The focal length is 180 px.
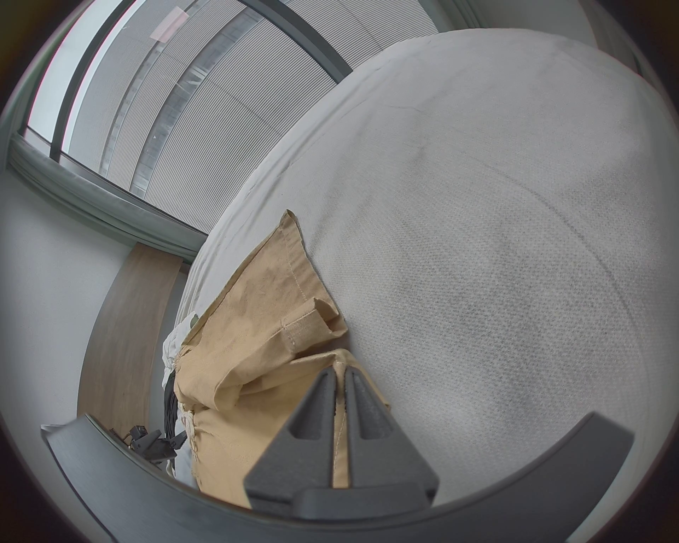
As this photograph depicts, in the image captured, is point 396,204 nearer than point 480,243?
No

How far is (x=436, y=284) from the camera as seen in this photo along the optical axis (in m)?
0.094

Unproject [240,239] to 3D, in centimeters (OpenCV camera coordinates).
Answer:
(-23.0, -7.7, 39.3)

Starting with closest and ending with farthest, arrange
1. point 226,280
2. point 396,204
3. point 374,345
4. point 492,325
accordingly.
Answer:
point 492,325
point 374,345
point 396,204
point 226,280

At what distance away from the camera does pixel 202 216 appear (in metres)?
1.090

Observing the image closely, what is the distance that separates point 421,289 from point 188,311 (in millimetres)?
829

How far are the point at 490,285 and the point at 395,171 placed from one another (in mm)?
127

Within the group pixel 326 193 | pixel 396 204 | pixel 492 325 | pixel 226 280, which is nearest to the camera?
pixel 492 325

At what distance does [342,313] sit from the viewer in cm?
12.6

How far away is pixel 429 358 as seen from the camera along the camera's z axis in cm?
8.1

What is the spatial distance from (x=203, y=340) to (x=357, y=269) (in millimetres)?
346

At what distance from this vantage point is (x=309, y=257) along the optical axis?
180mm

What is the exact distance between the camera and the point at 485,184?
0.299ft

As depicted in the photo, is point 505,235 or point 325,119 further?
point 325,119

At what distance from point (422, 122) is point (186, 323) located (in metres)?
0.706

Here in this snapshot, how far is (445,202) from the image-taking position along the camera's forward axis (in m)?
0.107

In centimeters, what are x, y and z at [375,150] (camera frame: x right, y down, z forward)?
(4.2, -14.2, 18.5)

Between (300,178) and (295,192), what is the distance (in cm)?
3.7

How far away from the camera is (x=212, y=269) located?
506mm

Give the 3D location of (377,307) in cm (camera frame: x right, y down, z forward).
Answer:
(2.4, 2.2, 11.2)

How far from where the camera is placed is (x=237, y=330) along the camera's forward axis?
8.28 inches

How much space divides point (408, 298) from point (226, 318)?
10.55 inches

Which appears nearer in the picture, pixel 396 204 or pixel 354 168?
pixel 396 204
